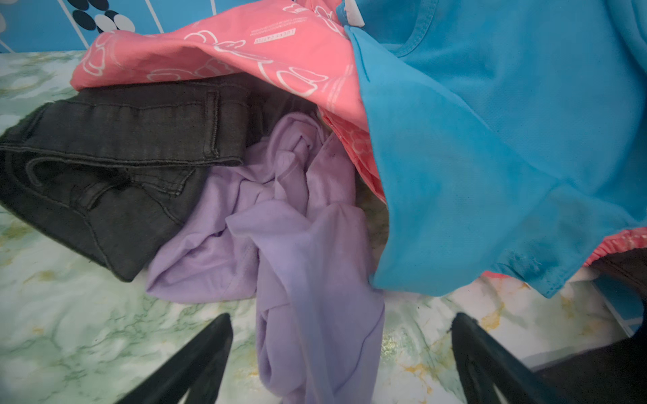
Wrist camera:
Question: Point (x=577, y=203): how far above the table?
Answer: 0.096 m.

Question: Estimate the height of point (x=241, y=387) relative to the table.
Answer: 0.000 m.

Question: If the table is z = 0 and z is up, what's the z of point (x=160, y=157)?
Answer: 0.052 m.

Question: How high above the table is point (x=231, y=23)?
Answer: 0.094 m.

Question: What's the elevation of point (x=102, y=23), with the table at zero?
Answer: 0.000 m.

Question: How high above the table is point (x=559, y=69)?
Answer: 0.126 m.

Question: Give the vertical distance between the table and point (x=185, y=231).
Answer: 0.021 m.

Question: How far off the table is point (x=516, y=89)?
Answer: 0.113 m.

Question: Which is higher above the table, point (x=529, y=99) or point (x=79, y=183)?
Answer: Point (x=529, y=99).

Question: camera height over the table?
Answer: 0.208 m.

